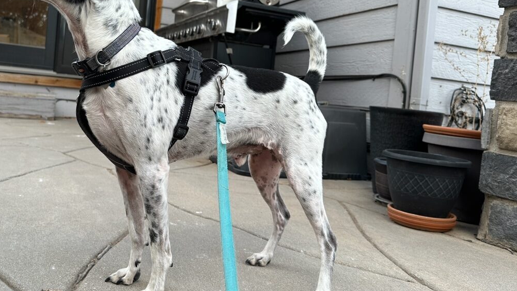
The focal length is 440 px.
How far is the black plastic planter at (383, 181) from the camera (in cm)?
314.8
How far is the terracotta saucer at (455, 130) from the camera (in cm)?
286.3
